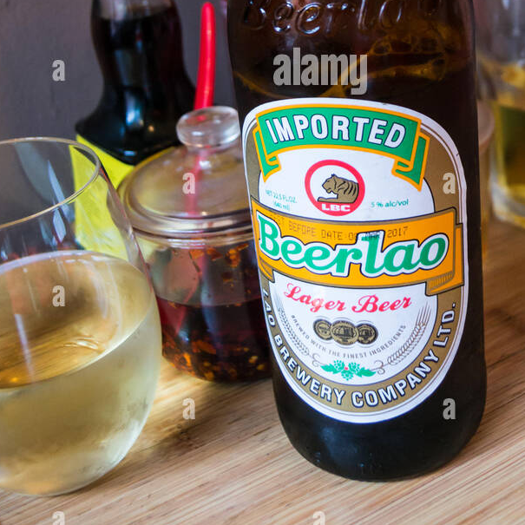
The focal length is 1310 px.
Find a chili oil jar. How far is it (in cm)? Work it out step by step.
Pixel: (201, 250)
Edges: (184, 114), (220, 380)
Size in the image = √((220 - 184)² + (380 - 114)²) = 268 px
True size ≈ 9.7 cm
Distance = focal length · true size / size in the image = 1310 · 9.7 / 268 = 47.4 cm
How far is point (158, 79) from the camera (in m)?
0.525
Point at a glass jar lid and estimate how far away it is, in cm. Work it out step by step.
Pixel: (192, 180)
Edges: (147, 232), (239, 120)
Size in the image = √((239 - 147)² + (232 - 120)²) = 145 px
True size ≈ 5.2 cm
Distance = focal length · true size / size in the image = 1310 · 5.2 / 145 = 47.0 cm
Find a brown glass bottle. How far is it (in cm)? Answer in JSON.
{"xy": [374, 15], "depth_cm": 39.9}
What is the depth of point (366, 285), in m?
0.401
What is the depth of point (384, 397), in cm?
41.5
